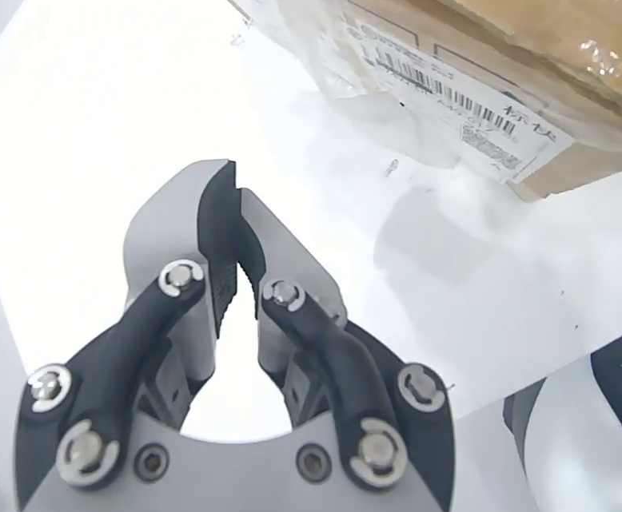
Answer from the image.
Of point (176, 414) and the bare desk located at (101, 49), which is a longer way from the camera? The bare desk located at (101, 49) lies farther out.
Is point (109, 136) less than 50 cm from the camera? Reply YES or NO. YES
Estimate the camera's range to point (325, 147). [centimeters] About 27.5 cm.
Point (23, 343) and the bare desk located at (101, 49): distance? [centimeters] The distance is about 33.9 cm.
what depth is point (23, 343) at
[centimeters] The camera is 39.4 cm from point (23, 343).
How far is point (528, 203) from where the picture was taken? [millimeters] Roughly 242 mm.
